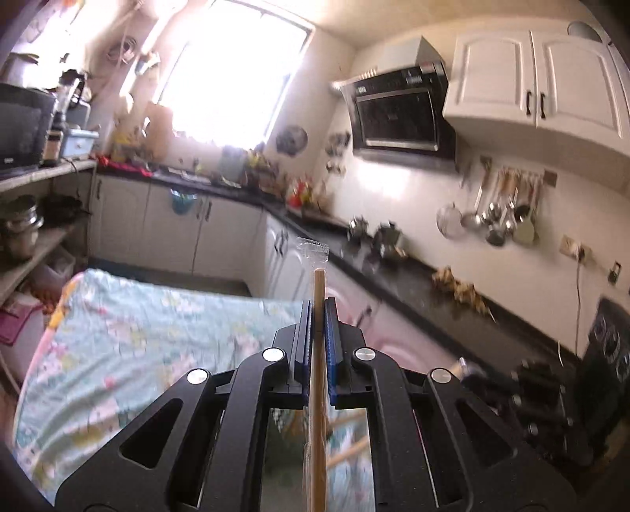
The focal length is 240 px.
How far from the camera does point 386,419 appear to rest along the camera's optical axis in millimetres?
52

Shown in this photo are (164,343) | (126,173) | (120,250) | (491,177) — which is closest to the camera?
(164,343)

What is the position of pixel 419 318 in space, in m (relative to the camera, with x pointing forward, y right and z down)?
(0.574, 0.274, 0.174)

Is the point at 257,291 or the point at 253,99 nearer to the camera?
the point at 257,291

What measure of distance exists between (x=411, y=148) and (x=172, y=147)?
1.840 meters

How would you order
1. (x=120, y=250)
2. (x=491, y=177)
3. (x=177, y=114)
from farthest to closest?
(x=177, y=114) → (x=120, y=250) → (x=491, y=177)

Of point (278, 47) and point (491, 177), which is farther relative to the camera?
point (278, 47)

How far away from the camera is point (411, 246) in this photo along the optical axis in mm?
1286

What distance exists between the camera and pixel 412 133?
46.67 inches

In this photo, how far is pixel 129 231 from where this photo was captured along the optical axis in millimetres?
1274

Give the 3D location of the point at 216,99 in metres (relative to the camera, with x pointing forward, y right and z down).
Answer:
(1.738, -0.876, -1.362)

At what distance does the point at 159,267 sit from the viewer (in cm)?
147.6

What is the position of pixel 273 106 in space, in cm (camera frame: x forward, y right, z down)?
(200.6, -38.9, -138.6)

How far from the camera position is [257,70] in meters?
1.797

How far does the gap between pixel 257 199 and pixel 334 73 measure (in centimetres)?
162.6

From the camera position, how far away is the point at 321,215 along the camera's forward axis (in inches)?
66.71

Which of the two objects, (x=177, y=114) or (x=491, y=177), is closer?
(x=491, y=177)

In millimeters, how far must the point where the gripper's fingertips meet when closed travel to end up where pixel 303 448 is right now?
247

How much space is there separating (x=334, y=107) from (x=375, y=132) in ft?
3.256

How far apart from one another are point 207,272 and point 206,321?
1261 mm

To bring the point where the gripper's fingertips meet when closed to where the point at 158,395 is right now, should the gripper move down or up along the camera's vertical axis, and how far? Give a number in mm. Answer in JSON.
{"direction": "down", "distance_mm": 201}

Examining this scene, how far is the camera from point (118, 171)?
109.7 centimetres

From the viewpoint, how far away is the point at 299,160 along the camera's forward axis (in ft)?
7.258

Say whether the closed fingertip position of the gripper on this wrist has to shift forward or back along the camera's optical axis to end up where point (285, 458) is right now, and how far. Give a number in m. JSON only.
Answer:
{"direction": "forward", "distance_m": 0.103}

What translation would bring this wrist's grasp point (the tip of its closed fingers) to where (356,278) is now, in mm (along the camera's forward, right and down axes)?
(685, 144, 57)

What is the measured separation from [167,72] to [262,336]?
2238 mm

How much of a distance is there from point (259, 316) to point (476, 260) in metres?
0.968
